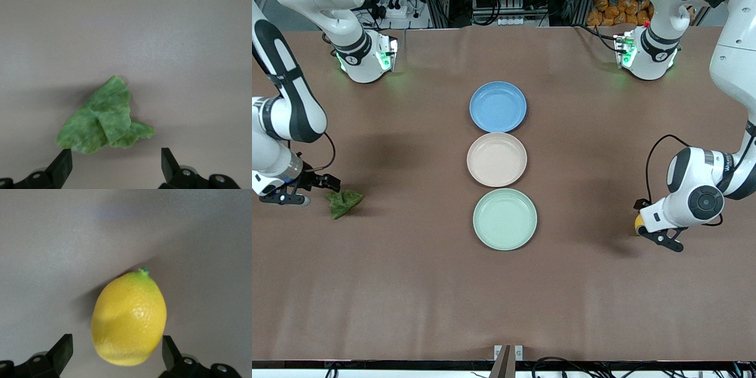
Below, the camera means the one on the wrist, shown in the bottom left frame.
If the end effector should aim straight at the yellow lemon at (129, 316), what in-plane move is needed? Right: 12 millimeters; up: 40 millimeters
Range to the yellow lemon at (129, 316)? 123 millimeters
